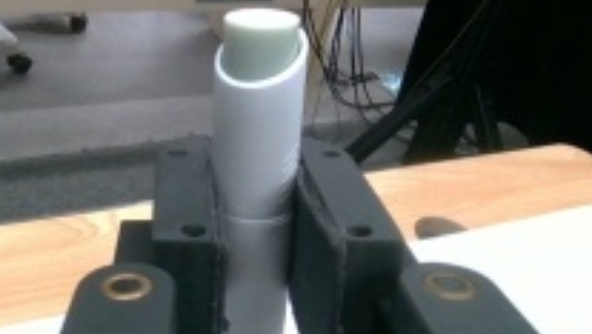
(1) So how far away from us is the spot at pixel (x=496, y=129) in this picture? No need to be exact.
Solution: 1.60m
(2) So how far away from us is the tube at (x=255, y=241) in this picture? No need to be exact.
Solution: 0.10m
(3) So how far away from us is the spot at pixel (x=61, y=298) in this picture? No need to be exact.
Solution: 0.34m
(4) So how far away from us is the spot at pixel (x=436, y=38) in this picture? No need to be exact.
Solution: 1.50m
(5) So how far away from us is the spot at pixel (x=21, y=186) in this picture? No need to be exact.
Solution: 1.26m
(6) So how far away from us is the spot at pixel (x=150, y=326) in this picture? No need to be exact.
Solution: 0.06m
